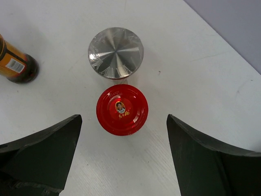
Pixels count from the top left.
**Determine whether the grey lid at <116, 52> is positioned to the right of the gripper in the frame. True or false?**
false

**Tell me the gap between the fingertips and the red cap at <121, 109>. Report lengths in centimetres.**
5.1 centimetres

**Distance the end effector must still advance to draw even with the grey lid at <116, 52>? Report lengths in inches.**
3.4 inches

